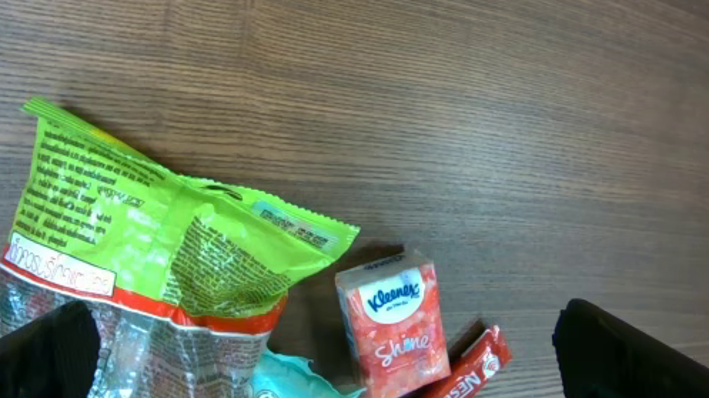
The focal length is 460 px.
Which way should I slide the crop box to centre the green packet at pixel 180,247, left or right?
left
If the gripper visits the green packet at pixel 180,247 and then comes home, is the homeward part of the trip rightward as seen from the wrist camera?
yes
